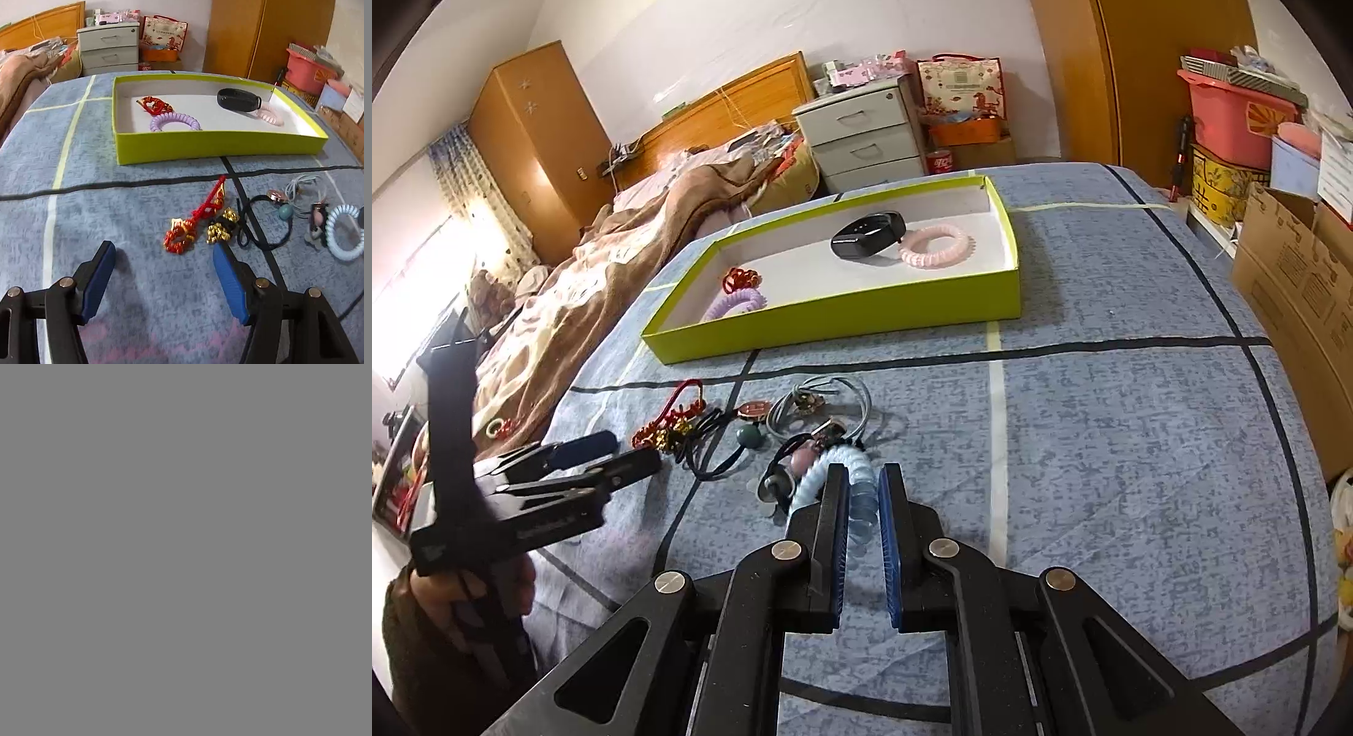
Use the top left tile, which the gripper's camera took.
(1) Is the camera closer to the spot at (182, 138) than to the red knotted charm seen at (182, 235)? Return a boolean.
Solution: false
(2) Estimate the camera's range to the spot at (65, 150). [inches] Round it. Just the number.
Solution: 6
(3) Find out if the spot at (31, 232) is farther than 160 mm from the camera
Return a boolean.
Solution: false
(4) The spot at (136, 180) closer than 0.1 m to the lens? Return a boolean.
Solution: false
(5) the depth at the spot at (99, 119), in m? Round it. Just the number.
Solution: 0.21
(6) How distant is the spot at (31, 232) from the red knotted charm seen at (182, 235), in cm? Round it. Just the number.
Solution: 11
